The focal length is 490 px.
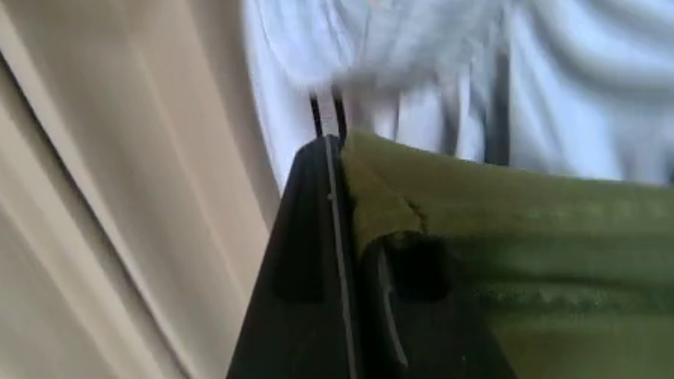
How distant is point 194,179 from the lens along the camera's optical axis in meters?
0.615

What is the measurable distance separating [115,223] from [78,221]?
0.045 m

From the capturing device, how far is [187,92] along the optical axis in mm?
541

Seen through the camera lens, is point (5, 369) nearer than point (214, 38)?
No

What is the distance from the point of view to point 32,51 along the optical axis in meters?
0.467

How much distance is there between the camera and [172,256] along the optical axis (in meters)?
0.687

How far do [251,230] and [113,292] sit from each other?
205 millimetres

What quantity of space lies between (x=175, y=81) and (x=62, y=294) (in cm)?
33.8

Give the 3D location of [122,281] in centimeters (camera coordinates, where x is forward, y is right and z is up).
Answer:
(64.4, -28.9, -12.4)

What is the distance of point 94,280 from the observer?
0.624 metres

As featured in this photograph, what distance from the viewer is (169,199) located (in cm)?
63.6

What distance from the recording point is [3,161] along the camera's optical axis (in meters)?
0.501

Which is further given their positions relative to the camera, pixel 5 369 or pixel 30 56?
pixel 5 369

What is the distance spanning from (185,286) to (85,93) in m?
0.328

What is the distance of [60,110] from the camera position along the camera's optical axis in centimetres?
50.7

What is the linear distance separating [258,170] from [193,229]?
147 millimetres

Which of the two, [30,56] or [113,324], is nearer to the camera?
[30,56]

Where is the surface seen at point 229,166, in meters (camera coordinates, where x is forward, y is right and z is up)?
(0.600, -0.134, 0.030)

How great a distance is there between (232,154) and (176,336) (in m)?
0.334

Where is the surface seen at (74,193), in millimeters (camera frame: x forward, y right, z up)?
(550, -306, -4)

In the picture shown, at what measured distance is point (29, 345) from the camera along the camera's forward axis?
2.320ft
